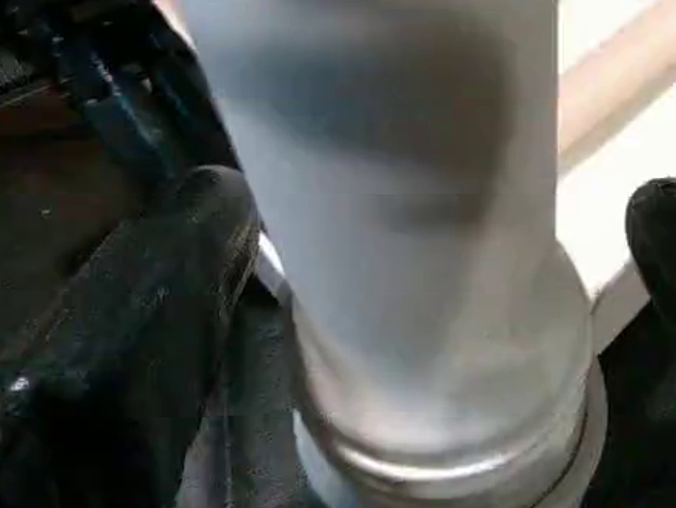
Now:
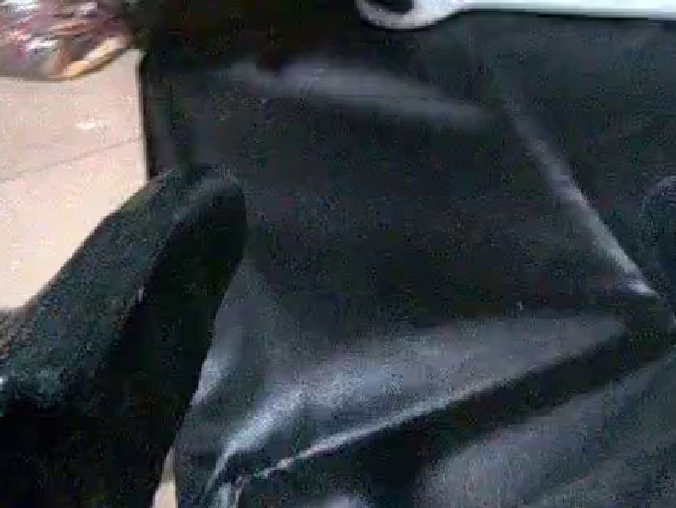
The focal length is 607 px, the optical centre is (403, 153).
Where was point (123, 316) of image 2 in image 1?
on the gripper
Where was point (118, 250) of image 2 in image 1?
on the gripper
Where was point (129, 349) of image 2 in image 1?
on the gripper
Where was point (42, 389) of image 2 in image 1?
on the gripper
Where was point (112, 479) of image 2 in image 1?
on the gripper
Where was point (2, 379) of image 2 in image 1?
on the gripper
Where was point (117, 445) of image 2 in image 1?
on the gripper
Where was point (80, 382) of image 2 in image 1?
on the gripper
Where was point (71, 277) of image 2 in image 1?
on the gripper
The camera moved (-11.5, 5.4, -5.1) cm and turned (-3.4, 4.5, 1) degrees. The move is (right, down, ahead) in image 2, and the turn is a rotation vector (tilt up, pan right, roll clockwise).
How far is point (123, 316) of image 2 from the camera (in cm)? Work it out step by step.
Match in image 1: it moves with the camera, so can't triangulate
Estimated depth ≈ 6.4 cm
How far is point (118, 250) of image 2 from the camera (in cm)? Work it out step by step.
Match in image 1: it moves with the camera, so can't triangulate
Estimated depth ≈ 7.2 cm
